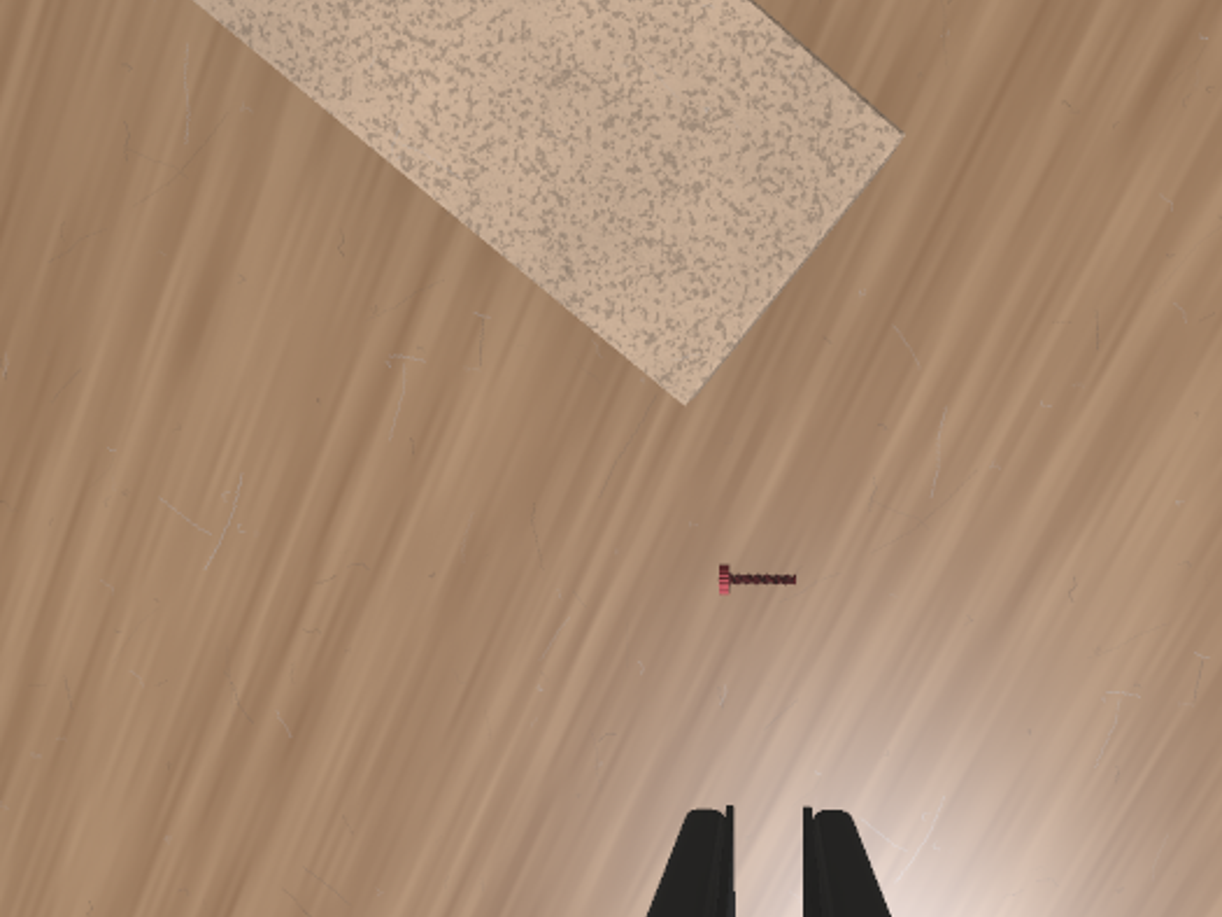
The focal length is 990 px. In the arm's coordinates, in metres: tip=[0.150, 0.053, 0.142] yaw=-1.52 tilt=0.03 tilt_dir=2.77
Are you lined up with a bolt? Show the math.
Bolt: at (750, 578)
Where the gripper would land: (774, 636)
Offset right in the image ~ -0.005 m
Offset up in the image ~ 0.016 m
Image right, in the arm's axes = (cos(yaw), sin(yaw)) = (cos(-1.52), sin(-1.52)) = (0.051, -0.999)
Image up, in the arm's axes = (-sin(yaw), cos(yaw)) = (0.999, 0.051)
Move = offset right * image right + offset up * image up = -0.005 * (0.051, -0.999) + 0.016 * (0.999, 0.051) = (0.016, 0.006) m
New position = tip + move = (0.150, 0.053) + (0.016, 0.006) = (0.166, 0.059) m
Length of the move = sqrt(0.016**2 + 0.006**2) = 0.017 m
Lined up (within 0.02 m)? 0.017 < 0.02, so yes
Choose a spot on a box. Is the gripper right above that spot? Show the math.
Box: at (573, 117)
Where the gripper would land: (774, 636)
Offset right in the image ~ -0.038 m
Offset up in the image ~ 0.114 m
Image right, in the arm's axes = (cos(yaw), sin(yaw)) = (cos(-1.52), sin(-1.52)) = (0.051, -0.999)
Image up, in the arm's axes = (-sin(yaw), cos(yaw)) = (0.999, 0.051)
Move = offset right * image right + offset up * image up = -0.038 * (0.051, -0.999) + 0.114 * (0.999, 0.051) = (0.112, 0.044) m
New position = tip + move = (0.150, 0.053) + (0.112, 0.044) = (0.262, 0.097) m
Length of the move = sqrt(0.112**2 + 0.044**2) = 0.120 m
Lined up (within 0.02 m)? 0.120 >= 0.02, so no
